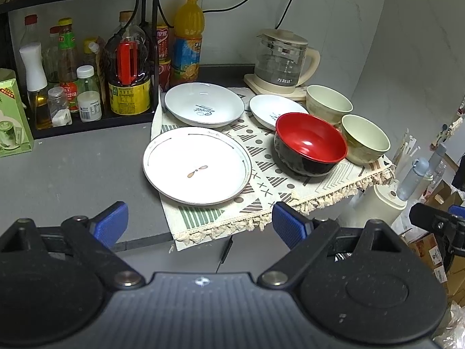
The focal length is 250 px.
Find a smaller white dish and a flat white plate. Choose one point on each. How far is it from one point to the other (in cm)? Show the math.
Smaller white dish: at (272, 110), depth: about 70.4 cm
Flat white plate: at (197, 166), depth: about 49.6 cm
Gap across the image: about 25.4 cm
Depth gap = 70.4 - 49.6 = 20.8 cm
Distance = sqrt(gap across the image^2 + depth gap^2) = sqrt(25.4^2 + 20.8^2) = 32.8 cm
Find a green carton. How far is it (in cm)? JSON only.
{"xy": [4, 118], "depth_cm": 40.6}
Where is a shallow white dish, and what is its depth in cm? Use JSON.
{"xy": [204, 104], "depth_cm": 68.7}
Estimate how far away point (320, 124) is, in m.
0.551
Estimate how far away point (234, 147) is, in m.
0.523
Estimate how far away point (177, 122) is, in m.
0.614
